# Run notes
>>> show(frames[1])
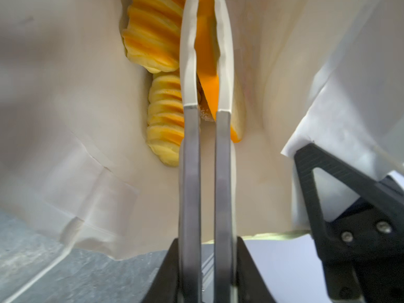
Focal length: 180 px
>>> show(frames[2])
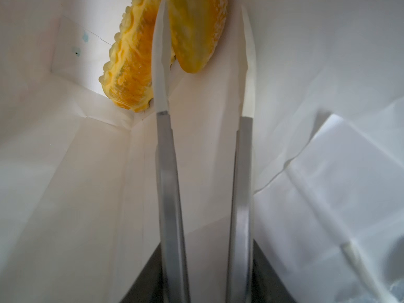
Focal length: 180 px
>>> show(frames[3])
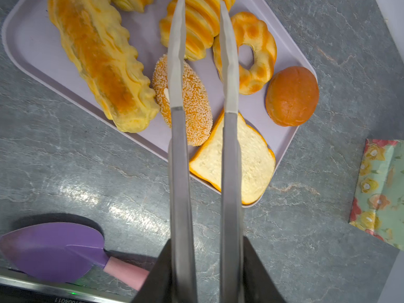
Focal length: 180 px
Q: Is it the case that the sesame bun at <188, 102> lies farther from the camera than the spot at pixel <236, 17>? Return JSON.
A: {"result": false}
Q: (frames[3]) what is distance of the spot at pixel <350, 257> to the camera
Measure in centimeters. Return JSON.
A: {"result_cm": 47.7}
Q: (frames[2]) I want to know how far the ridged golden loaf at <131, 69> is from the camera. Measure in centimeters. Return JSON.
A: {"result_cm": 18.4}
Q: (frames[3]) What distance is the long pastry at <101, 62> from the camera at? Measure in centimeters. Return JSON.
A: {"result_cm": 17.2}
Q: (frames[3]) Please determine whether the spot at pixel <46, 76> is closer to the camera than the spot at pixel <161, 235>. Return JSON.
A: {"result": true}
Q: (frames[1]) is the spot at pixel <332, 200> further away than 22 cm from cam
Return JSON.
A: {"result": false}
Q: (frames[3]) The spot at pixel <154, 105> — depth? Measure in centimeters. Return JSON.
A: {"result_cm": 19.3}
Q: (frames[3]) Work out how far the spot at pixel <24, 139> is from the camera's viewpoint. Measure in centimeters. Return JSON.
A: {"result_cm": 19.6}
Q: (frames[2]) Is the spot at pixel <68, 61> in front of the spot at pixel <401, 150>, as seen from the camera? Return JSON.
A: {"result": false}
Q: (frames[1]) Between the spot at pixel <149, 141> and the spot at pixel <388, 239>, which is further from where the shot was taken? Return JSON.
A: {"result": "spot at pixel <149, 141>"}
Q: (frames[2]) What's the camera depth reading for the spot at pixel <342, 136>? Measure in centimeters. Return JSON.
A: {"result_cm": 6.8}
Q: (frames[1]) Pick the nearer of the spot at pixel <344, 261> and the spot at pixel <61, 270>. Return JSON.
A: {"result": "spot at pixel <344, 261>"}
